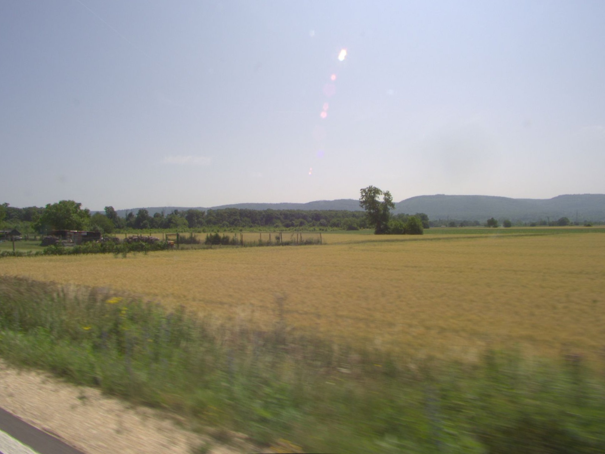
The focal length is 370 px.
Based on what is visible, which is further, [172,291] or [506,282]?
[506,282]

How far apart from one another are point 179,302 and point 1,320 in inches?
158

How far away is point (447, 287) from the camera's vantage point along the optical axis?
12.8 m

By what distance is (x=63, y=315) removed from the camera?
255 inches

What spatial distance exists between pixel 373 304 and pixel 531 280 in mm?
7806

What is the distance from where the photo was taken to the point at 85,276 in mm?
16057

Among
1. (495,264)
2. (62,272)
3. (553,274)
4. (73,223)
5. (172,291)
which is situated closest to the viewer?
(172,291)

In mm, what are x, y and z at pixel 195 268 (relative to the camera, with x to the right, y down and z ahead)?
(-6000, 2215, 20558)

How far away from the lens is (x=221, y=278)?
1539cm

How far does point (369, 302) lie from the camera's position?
33.2 feet

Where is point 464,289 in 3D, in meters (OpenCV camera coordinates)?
(5.21, 1.94, 12.10)

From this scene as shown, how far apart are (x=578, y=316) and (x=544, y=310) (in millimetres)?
724

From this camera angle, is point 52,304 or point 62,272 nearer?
point 52,304

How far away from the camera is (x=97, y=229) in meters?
64.4

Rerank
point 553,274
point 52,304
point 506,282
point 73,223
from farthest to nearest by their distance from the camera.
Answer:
1. point 73,223
2. point 553,274
3. point 506,282
4. point 52,304

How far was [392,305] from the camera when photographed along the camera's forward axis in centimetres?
958

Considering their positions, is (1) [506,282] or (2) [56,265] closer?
(1) [506,282]

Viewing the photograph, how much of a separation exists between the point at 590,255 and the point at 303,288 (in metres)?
24.2

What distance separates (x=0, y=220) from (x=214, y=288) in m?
54.0

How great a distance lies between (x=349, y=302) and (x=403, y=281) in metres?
5.18

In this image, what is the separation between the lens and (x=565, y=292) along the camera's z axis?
11329mm

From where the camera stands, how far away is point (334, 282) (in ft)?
44.8

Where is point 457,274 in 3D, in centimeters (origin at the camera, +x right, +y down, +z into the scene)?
(667, 196, 1623)
